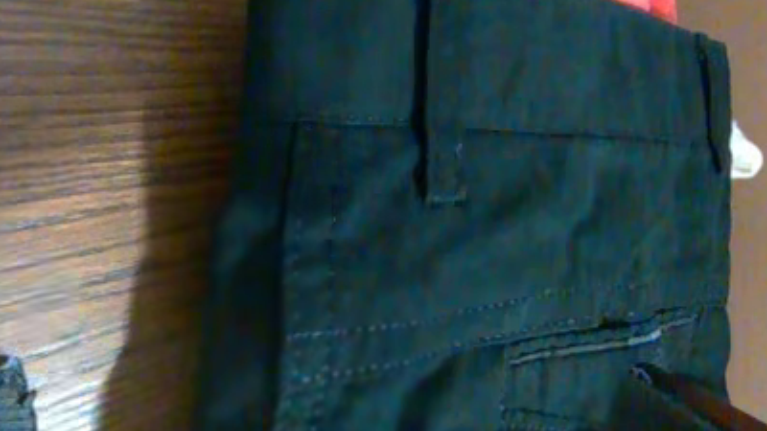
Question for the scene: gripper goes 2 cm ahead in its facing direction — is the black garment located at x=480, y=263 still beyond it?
Yes
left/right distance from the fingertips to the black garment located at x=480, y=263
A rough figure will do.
Right: 3 cm
